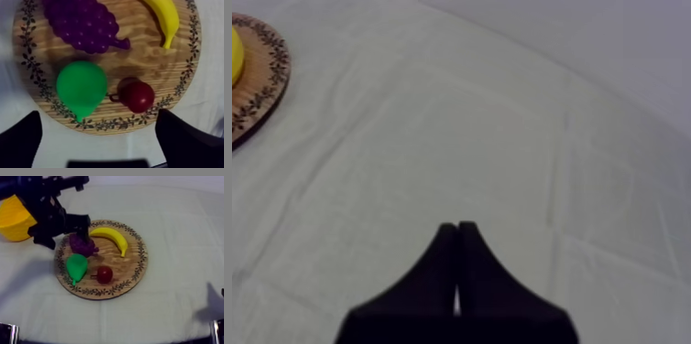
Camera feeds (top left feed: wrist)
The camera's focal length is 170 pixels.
- the red fruit at pixel column 138, row 95, width
[m] Just the number.
= 0.053
